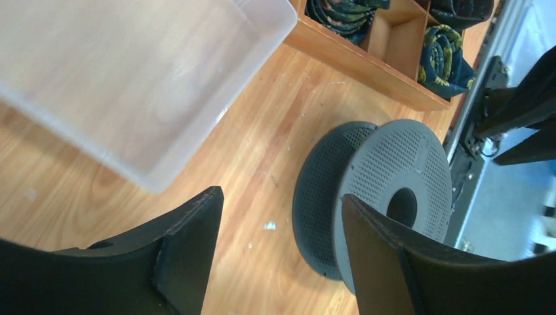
To back away from the translucent white tray at (128, 71), should the gripper move toward the right or left side of the image?
right
Before grasping, the arm should get the translucent white tray at (128, 71) into the image centre. Should the camera yaw left or right?
left
